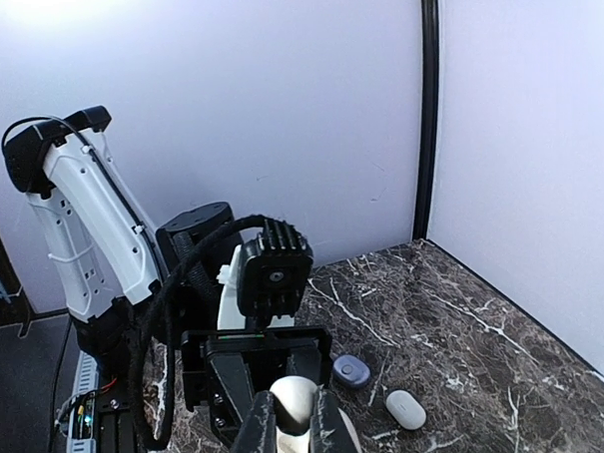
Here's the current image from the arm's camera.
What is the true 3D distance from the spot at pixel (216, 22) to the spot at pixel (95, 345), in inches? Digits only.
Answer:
23.0
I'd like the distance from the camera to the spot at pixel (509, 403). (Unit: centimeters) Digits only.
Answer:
40.6
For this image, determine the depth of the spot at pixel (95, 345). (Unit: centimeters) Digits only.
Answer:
42.1
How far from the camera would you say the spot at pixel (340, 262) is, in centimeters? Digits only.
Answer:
78.2
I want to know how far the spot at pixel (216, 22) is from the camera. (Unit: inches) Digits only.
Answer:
21.3
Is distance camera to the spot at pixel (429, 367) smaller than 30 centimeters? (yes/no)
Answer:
no
